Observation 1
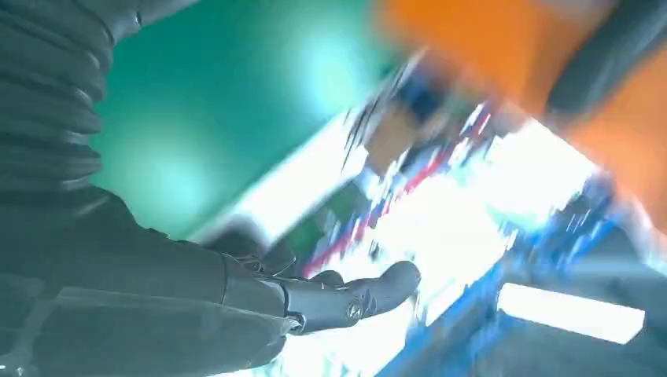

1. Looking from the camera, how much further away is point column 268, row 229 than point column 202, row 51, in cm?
76.9
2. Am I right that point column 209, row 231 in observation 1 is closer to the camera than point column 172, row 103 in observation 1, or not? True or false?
False.
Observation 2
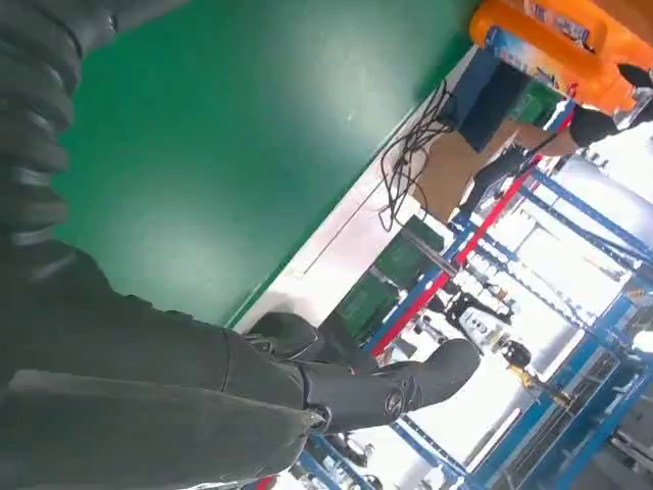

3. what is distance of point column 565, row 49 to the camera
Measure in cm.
65.5
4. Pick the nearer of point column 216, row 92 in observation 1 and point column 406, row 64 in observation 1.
point column 216, row 92 in observation 1
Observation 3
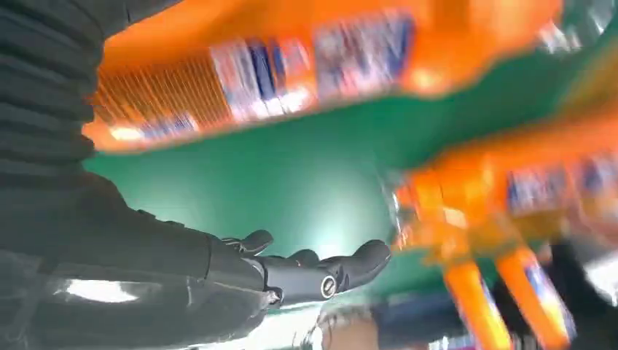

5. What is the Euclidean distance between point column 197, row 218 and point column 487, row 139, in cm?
32.3
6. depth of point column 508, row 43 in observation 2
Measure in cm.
69.9
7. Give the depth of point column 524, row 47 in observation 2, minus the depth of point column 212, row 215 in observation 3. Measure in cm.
32.1
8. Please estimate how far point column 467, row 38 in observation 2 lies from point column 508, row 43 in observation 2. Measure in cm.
7.9
